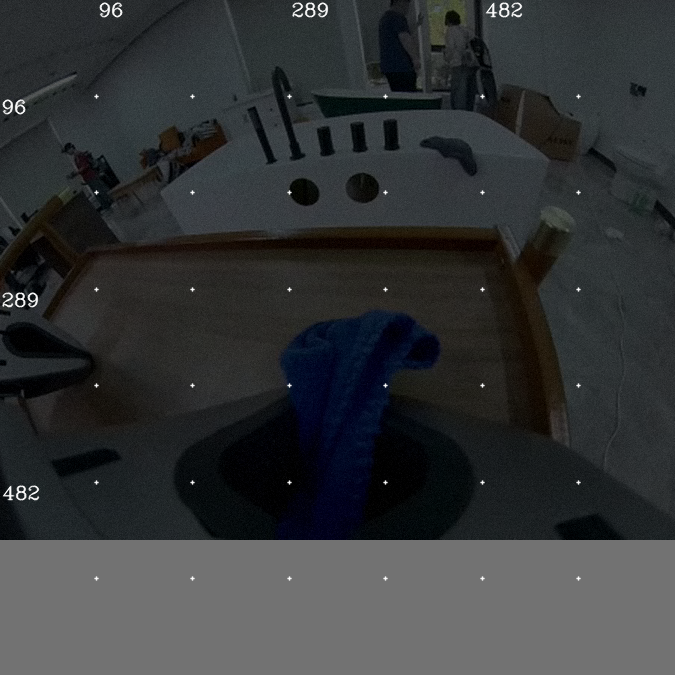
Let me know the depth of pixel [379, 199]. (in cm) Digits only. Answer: 73.6
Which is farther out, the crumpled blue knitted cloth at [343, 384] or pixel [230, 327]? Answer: pixel [230, 327]
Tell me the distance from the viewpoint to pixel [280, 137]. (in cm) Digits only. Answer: 101.6
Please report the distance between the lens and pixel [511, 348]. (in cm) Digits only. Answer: 10.8
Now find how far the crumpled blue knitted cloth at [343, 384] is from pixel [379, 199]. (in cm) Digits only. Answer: 73.0
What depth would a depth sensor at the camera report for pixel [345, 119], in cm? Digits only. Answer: 107.0
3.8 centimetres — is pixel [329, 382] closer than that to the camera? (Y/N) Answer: N
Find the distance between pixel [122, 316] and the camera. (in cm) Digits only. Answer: 18.8
